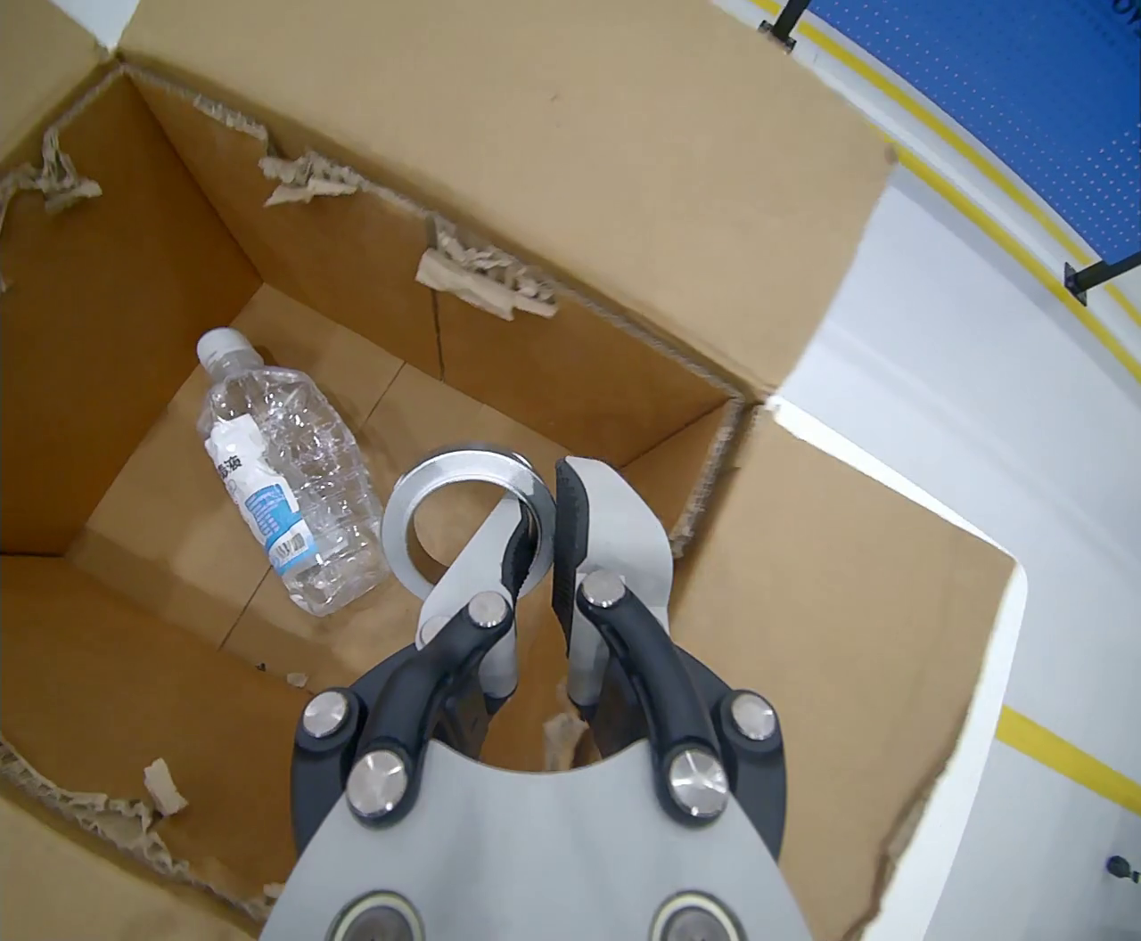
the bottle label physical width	0.029 m.
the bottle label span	0.093 m.
